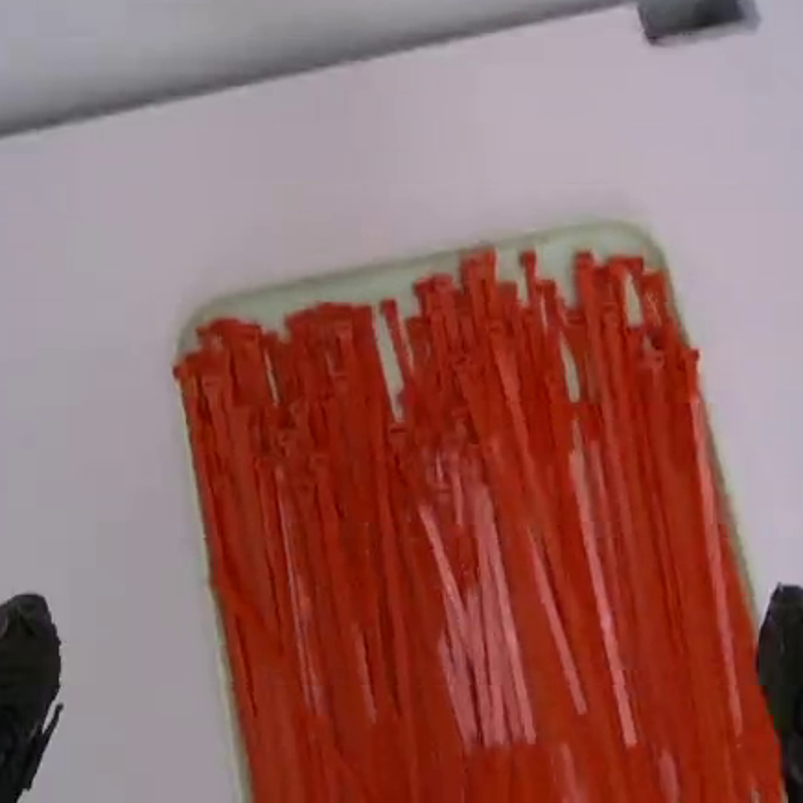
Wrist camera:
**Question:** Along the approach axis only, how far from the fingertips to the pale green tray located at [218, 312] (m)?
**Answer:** 0.288 m.

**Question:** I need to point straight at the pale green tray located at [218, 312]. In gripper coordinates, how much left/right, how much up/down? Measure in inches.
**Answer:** Left: 4.0 in, then down: 2.8 in.

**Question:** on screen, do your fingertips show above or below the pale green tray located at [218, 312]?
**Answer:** Below.

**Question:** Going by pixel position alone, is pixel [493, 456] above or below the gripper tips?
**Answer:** Above.

